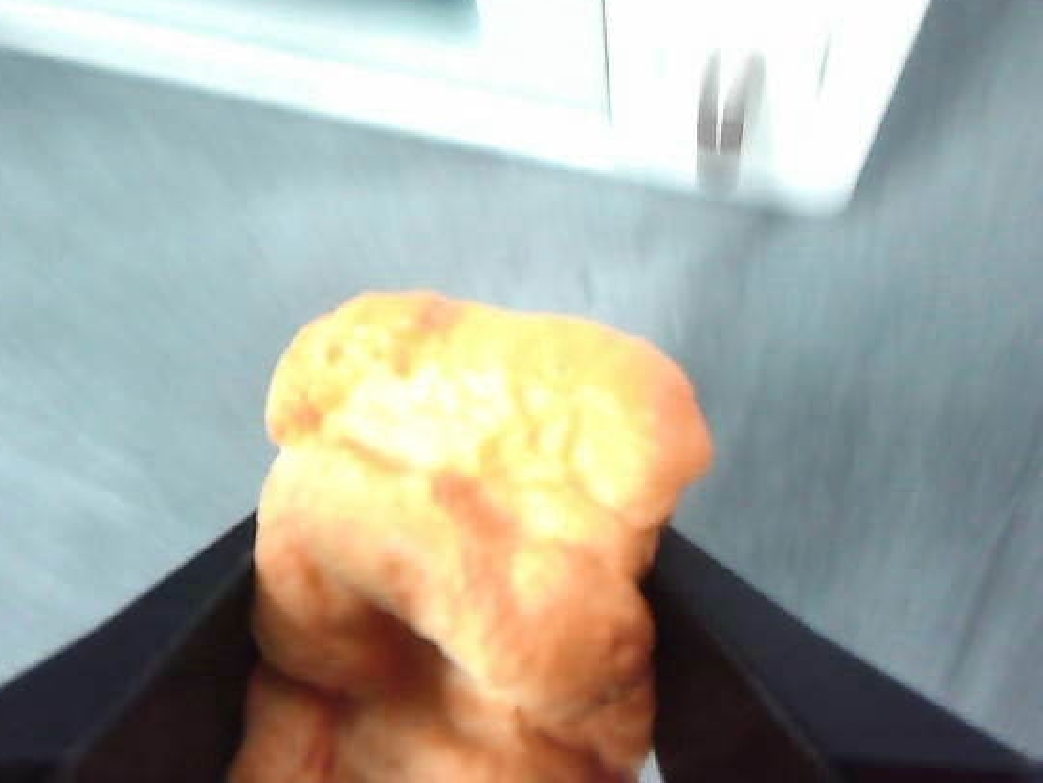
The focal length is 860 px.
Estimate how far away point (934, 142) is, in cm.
27.1
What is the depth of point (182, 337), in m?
0.304
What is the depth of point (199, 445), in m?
0.287
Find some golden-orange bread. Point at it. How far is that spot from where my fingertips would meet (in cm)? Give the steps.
Where the fingertips would meet: at (452, 528), depth ≈ 12.3 cm
Golden-orange bread: at (483, 466), depth ≈ 9.2 cm
Ahead = object depth − fingertip depth = 9.2 − 12.3 = -3.1 cm
Right of the fingertips ≈ 0.3 cm
Down from the fingertips ≈ -1.4 cm
Straight-line distance = √(ahead² + right² + down²) = √((-3.1)² + 0.3² + (-1.4)²) = 3.4 cm
